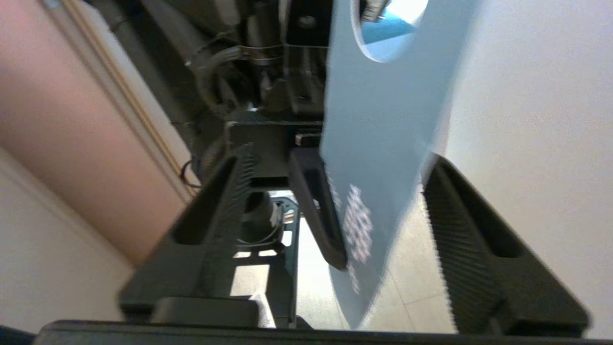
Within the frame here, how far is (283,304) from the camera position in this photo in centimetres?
46.0

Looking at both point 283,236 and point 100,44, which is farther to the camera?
point 100,44

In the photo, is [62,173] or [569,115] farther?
[62,173]

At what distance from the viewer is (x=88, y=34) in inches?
27.76

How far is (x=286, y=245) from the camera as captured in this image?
538mm

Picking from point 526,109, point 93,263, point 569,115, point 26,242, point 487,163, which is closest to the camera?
point 569,115

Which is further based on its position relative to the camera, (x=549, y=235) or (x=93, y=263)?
(x=93, y=263)

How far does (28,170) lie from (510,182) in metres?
1.175

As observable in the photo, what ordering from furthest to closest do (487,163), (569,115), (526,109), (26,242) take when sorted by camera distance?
1. (26,242)
2. (487,163)
3. (526,109)
4. (569,115)

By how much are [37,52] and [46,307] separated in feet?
2.113

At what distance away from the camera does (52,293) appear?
844 millimetres

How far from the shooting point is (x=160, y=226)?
1070mm

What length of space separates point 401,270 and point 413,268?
0.130ft

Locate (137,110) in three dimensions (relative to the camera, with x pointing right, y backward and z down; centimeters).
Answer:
(-45.8, -83.4, -16.8)

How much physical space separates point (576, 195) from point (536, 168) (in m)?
0.098

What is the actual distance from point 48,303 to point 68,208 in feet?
0.883

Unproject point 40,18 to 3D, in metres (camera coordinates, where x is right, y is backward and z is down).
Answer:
(-0.556, -0.647, -0.322)

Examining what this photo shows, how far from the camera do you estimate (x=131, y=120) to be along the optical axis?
0.829 metres

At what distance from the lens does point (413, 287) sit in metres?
0.973

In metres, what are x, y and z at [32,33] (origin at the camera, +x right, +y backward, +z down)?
(-0.587, -0.662, -0.299)

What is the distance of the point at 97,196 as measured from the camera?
37.32 inches

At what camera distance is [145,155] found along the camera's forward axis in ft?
2.931

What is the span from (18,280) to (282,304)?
755mm
